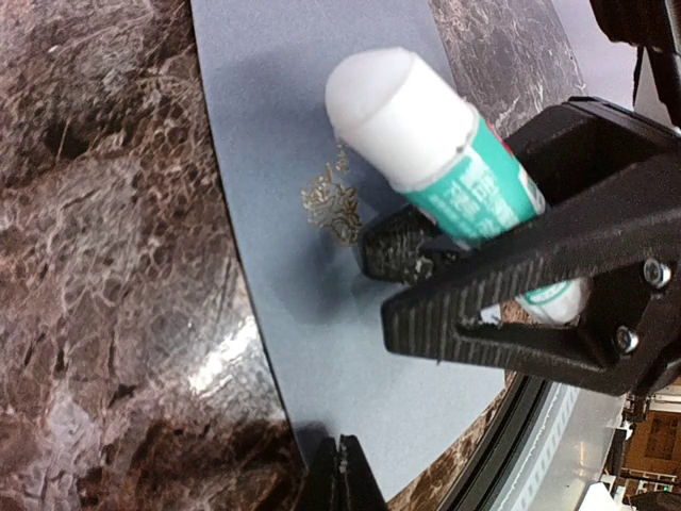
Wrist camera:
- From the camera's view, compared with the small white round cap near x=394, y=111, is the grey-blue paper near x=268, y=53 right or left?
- Left
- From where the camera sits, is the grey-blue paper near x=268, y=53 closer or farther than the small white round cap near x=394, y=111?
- Farther
